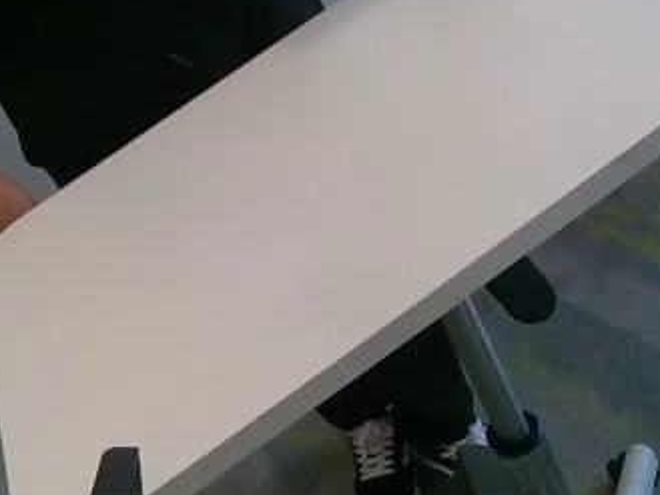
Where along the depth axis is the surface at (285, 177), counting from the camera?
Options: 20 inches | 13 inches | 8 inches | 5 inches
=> 20 inches
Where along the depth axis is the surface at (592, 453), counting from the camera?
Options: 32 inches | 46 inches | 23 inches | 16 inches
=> 46 inches
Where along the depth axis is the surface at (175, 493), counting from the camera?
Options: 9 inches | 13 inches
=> 13 inches
